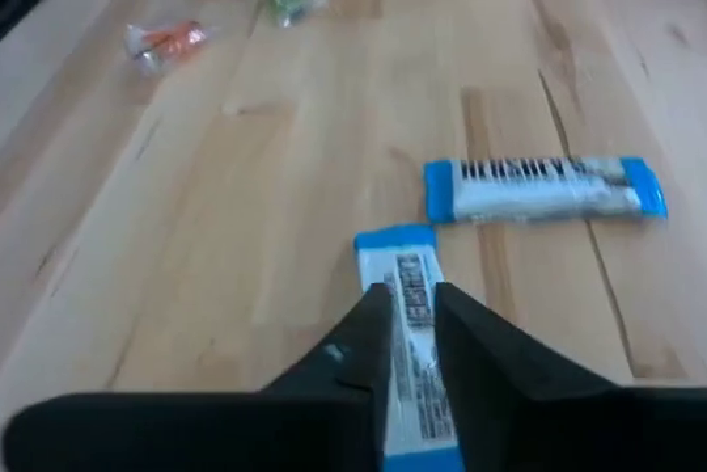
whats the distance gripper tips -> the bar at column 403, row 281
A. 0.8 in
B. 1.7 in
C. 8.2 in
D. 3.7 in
B.
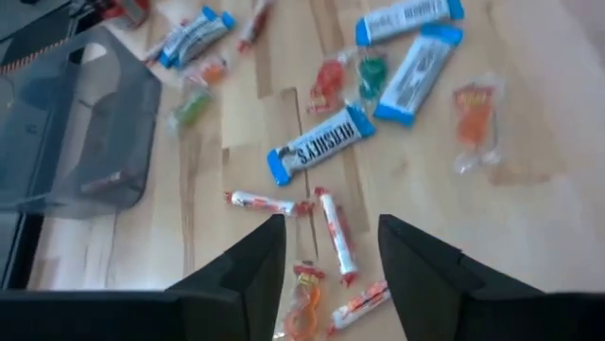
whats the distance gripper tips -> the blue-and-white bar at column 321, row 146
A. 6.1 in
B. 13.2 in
A.
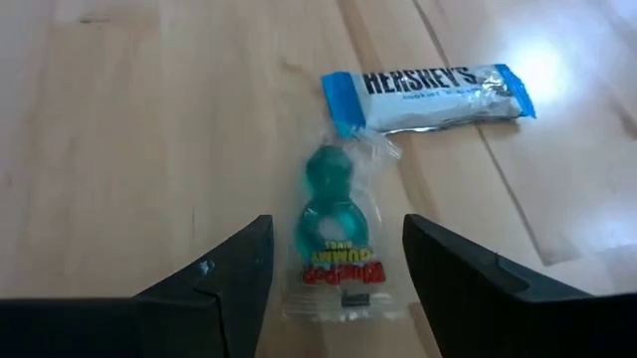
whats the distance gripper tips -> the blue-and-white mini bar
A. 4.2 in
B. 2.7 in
B.
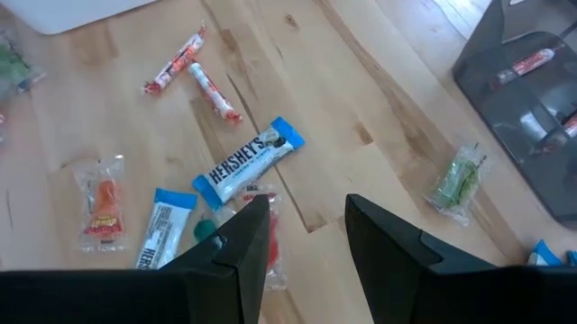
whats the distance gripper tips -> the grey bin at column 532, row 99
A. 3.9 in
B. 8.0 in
B.
